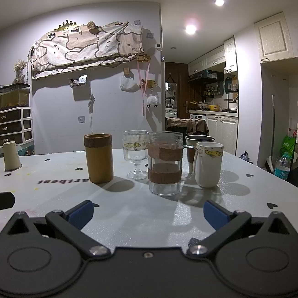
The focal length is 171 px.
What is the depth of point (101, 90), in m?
1.192
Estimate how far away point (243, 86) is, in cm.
159.3
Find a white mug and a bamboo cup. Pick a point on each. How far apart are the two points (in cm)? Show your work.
White mug: pixel (208, 164), depth ≈ 34.9 cm
Bamboo cup: pixel (99, 158), depth ≈ 39.5 cm
Gap across the image ≈ 24.7 cm
Depth gap = 39.5 - 34.9 = 4.6 cm
Distance = √(gap across the image² + depth gap²) = √(24.7² + 4.6²) = 25.1 cm
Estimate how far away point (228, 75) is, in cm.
195.0
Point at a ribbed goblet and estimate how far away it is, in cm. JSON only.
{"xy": [136, 154], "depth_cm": 41.1}
